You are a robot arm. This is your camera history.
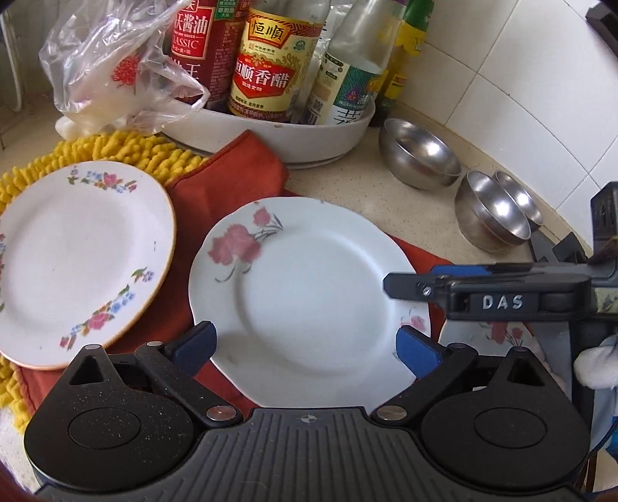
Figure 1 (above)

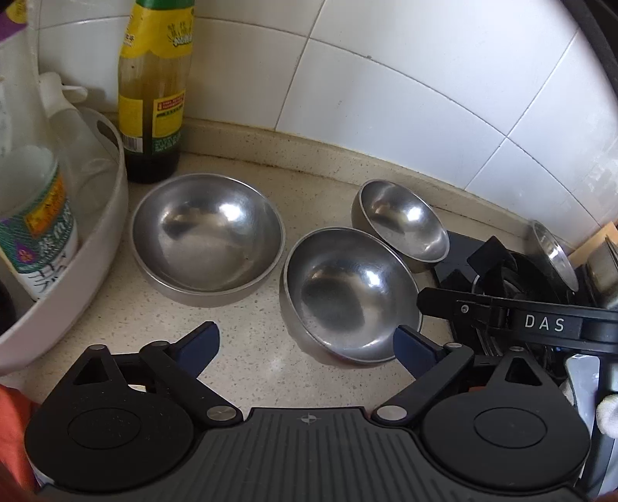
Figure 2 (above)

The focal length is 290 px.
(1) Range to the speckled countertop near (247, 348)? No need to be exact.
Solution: 8 inches
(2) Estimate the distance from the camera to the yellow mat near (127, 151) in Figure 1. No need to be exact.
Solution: 8 inches
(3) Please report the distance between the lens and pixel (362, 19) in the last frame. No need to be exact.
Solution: 9 inches
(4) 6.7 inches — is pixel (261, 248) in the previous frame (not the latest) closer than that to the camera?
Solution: no
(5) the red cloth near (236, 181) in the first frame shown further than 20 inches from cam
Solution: no
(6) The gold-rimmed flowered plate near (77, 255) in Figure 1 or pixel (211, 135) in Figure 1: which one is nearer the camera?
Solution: the gold-rimmed flowered plate near (77, 255) in Figure 1
